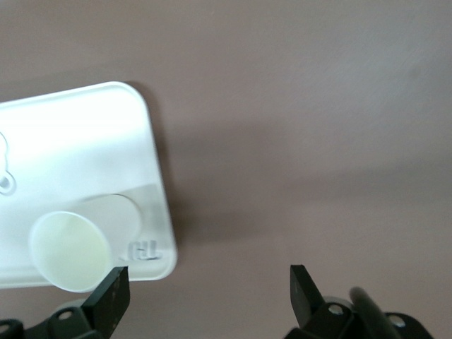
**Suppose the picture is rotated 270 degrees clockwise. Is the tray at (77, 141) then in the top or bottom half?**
Bottom

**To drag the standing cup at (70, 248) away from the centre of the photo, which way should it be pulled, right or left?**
Left

